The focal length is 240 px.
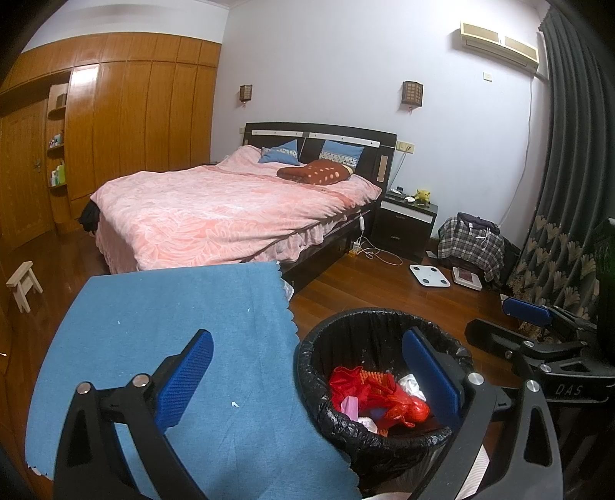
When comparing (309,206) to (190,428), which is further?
(309,206)

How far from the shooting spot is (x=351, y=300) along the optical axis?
1.354 metres

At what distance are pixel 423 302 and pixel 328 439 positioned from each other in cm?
134.1

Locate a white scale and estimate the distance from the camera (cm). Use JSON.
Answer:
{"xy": [429, 275], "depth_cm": 166.5}

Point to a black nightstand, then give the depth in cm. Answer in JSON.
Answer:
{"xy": [406, 223], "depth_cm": 178.2}

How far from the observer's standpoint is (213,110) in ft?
9.476

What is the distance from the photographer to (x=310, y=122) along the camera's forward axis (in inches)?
88.75

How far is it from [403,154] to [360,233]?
0.908m

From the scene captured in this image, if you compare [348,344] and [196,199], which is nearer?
[348,344]

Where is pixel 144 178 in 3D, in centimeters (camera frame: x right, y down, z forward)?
(-127.2, -65.2, 143.3)

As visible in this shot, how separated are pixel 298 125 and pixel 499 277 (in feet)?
8.300

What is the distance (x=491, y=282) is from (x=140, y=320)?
231.4cm

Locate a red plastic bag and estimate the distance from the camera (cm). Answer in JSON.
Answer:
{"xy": [400, 404], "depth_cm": 34.3}

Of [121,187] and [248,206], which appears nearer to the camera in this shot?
[248,206]

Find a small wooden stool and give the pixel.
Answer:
[24,285]

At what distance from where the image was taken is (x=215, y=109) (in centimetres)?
286.8

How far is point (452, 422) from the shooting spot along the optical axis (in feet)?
0.206

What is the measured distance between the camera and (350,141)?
205.9cm

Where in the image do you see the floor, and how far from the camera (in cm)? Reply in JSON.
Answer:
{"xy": [359, 282], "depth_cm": 153.2}

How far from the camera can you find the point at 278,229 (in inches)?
40.92

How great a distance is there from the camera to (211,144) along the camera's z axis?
3161 millimetres

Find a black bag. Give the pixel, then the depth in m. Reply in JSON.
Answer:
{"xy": [323, 415], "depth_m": 0.267}

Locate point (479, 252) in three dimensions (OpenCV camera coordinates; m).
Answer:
(1.450, -0.082, 1.598)
